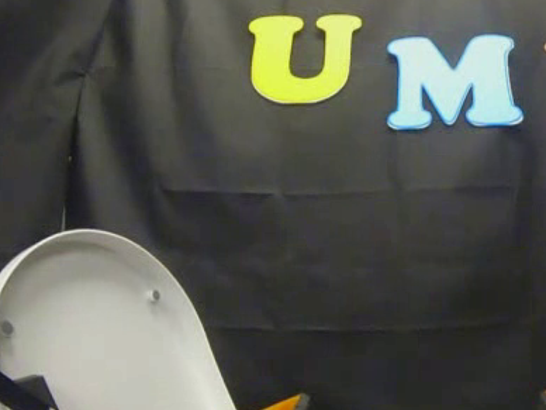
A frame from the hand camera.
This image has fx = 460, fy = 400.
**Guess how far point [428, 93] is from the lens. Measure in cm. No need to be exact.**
120 centimetres

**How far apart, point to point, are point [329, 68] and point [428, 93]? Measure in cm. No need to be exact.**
30 centimetres

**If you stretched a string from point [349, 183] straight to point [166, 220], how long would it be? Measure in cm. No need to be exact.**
50 centimetres

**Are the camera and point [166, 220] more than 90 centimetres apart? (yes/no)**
yes

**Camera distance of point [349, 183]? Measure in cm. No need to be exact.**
119 centimetres

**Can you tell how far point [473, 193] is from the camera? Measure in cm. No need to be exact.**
112 centimetres

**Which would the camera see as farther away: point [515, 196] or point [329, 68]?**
point [329, 68]

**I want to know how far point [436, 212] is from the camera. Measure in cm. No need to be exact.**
114 centimetres

